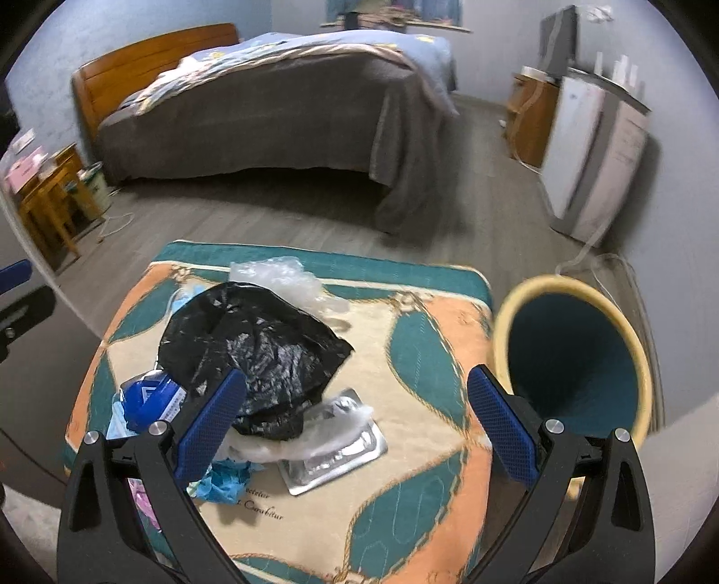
Say whether the grey cover at <278, 108> sits closer to the lens than the silver blister pack at <336, 454> does. Answer: no
Please compare pixel <397, 370> and the patterned table cover at <427, 449> and say which is nearer to the camera. Answer: the patterned table cover at <427, 449>
i need the depth for pixel <423, 520>
Give it in mm. Answer: 165 millimetres
